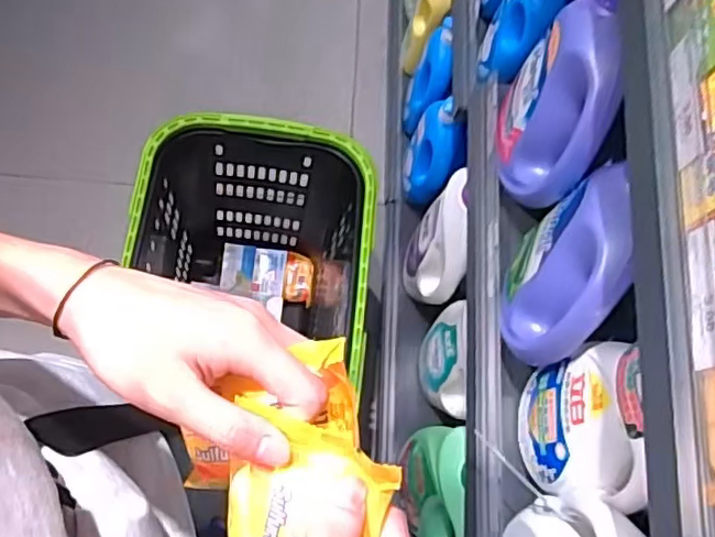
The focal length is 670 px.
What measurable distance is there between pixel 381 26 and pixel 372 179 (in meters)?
0.763

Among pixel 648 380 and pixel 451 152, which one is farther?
pixel 451 152

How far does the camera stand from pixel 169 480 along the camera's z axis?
19.78 inches

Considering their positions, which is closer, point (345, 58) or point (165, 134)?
point (165, 134)

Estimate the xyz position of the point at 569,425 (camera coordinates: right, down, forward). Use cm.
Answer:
(22.7, 17.4, 76.2)

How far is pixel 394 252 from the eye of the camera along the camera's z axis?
1.399 m

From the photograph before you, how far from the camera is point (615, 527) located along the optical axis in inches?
25.88

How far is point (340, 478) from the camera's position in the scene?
10.79 inches

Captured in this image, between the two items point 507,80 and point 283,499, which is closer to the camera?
point 283,499

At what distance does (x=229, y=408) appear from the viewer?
276 millimetres

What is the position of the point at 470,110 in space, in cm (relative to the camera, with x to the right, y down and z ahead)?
(16.1, -23.0, 108.4)

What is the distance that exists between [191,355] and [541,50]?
0.755 meters

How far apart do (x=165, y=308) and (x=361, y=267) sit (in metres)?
0.759

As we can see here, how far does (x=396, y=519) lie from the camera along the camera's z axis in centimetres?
27.8

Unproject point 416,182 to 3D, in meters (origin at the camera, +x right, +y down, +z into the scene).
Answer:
(0.103, -0.157, 1.337)

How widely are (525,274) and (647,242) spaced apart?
0.594 ft

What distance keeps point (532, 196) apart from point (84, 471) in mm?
667

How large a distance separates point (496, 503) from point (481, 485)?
0.113 feet

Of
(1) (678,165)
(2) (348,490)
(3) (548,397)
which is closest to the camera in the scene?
(2) (348,490)

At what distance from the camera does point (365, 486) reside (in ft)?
0.891

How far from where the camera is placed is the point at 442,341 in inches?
45.88

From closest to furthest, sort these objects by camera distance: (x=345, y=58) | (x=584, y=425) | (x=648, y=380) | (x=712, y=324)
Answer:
1. (x=712, y=324)
2. (x=648, y=380)
3. (x=584, y=425)
4. (x=345, y=58)

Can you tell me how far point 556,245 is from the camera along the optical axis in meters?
0.793
